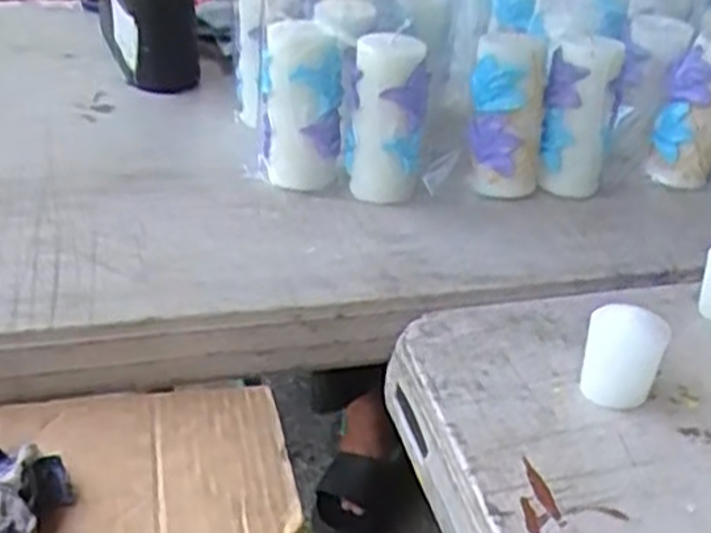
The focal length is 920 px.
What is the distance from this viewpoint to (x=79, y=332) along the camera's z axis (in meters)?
0.517

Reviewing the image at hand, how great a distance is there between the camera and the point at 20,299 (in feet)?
1.739

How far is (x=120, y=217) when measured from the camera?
62.3 centimetres

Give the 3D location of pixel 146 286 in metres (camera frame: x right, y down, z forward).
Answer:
(-0.124, 0.012, 0.552)

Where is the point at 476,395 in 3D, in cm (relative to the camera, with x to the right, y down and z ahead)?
(6.2, 6.6, 46.7)

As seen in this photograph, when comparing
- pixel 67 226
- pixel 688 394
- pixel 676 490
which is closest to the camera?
pixel 676 490

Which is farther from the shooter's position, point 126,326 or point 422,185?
point 422,185

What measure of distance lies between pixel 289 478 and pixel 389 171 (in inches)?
9.82

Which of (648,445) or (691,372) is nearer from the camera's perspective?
(648,445)

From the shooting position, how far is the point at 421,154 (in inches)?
25.14

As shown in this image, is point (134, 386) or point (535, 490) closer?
point (535, 490)

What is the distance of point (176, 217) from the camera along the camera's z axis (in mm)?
619

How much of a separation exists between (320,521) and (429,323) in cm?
86.9

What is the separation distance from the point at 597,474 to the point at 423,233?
229 millimetres

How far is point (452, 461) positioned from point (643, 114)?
36.7 centimetres

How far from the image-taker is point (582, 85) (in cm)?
62.2

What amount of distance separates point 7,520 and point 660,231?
448mm

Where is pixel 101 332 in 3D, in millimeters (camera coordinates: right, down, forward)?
(-141, 37, 518)

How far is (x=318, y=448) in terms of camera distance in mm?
1479

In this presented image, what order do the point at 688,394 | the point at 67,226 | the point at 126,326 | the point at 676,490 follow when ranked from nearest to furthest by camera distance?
1. the point at 676,490
2. the point at 688,394
3. the point at 126,326
4. the point at 67,226

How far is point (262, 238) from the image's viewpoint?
1.970ft

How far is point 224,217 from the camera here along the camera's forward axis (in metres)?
0.618

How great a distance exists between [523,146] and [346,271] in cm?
17.1
